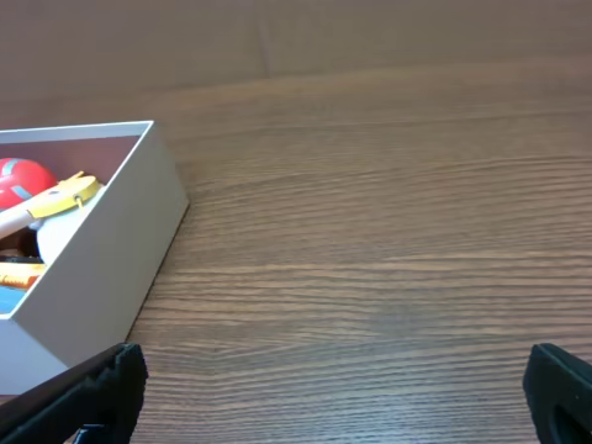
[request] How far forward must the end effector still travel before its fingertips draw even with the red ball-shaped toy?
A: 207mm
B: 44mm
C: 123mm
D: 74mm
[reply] A: 207mm
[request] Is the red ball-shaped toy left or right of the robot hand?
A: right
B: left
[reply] B: left
